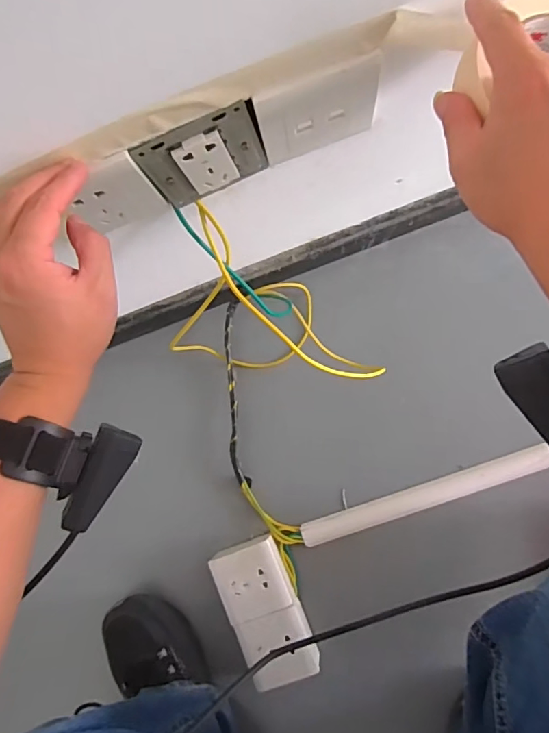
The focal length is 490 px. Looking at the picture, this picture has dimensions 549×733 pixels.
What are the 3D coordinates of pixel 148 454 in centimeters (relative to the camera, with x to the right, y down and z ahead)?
(-19.2, 13.5, 74.8)

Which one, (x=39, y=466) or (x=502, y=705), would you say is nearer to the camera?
(x=39, y=466)

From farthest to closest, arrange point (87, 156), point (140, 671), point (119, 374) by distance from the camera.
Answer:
point (119, 374) → point (140, 671) → point (87, 156)

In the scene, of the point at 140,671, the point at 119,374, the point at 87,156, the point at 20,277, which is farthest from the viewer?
the point at 119,374

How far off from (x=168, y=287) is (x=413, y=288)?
32.9 centimetres

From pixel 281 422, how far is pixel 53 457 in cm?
41.3

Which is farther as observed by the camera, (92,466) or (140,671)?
(140,671)

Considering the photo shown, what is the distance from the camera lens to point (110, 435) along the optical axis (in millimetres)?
327

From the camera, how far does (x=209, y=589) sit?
0.66 meters

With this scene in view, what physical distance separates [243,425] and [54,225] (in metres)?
0.44

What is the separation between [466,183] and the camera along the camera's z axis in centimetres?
25.9

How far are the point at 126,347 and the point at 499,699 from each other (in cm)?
59.9

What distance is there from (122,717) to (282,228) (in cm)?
53.9

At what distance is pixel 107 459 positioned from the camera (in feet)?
1.06

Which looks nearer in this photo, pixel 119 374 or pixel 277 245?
pixel 277 245

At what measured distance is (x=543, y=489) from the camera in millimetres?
623

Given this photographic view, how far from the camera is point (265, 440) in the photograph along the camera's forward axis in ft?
2.22

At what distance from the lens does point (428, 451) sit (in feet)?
2.17

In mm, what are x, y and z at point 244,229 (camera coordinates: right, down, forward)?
(-39, -173, 617)

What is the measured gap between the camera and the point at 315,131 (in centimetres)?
35.9

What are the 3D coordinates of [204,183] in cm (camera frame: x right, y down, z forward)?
(-5.4, -14.0, 37.2)

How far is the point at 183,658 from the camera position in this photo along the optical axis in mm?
640

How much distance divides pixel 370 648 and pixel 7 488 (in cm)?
60.2
